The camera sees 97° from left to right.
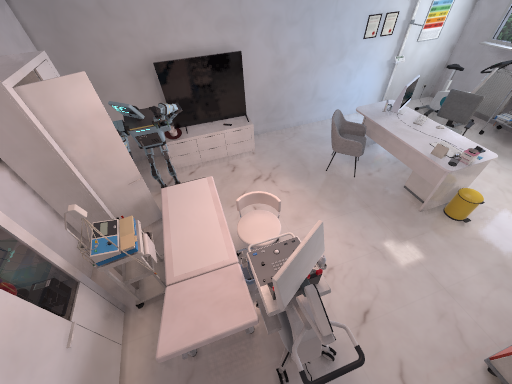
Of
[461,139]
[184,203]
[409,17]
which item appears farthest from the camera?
[409,17]

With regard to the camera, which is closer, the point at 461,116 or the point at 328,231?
the point at 328,231

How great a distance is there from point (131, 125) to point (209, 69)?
146.1 centimetres

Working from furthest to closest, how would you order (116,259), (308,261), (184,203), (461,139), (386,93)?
(386,93)
(461,139)
(184,203)
(116,259)
(308,261)

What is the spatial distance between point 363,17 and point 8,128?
4.841m

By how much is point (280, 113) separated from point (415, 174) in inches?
100.06

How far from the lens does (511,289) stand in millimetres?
2300

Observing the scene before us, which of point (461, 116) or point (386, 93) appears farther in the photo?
point (386, 93)

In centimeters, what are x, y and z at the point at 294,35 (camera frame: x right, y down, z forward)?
(61.3, -249.3, 359.4)

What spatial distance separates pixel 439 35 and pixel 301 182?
4182mm

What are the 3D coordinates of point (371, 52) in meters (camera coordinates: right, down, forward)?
(2.157, -2.605, 4.213)

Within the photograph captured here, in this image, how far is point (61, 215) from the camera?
2.357 meters

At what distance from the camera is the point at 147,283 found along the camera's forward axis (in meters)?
2.412

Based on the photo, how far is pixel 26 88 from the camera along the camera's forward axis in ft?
5.477

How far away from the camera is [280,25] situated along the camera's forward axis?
3437 mm

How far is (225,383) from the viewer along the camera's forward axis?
188.8 centimetres

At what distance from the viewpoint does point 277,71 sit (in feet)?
12.752

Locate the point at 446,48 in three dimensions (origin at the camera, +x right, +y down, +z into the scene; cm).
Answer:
(396.4, -298.6, 469.5)

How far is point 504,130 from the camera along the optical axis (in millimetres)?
4299

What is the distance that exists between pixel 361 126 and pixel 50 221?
4057 mm

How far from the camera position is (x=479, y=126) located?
4.436m

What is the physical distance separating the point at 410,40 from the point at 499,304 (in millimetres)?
4546
